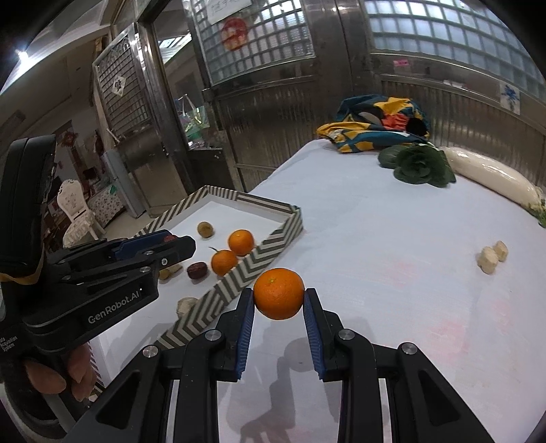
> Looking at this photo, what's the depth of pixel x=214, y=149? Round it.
142 centimeters.
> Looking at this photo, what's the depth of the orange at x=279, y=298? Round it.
11 centimeters.
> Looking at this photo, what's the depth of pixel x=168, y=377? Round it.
6 centimeters.
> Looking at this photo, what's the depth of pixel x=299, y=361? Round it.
16 centimeters.
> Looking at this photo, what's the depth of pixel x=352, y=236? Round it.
26 centimeters.
